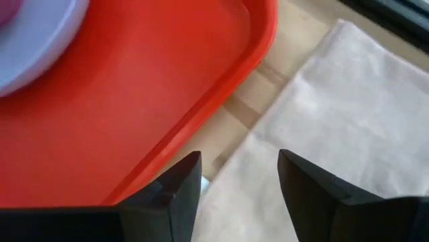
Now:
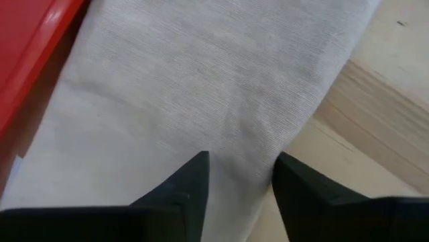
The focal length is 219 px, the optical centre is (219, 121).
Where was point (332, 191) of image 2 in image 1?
on the gripper
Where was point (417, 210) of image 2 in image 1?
on the gripper
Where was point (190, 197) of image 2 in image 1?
on the gripper
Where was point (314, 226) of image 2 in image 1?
on the gripper
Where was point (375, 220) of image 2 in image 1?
on the gripper
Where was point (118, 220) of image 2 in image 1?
on the gripper
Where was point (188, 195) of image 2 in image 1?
on the gripper
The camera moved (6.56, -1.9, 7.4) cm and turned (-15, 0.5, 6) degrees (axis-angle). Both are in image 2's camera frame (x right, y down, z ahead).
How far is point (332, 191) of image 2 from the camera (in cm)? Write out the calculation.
In image 1: it moves with the camera, so can't triangulate
Depth by eye ≈ 6.4 cm
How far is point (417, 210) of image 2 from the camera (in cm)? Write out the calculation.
In image 1: it moves with the camera, so can't triangulate
Depth by eye ≈ 3.5 cm
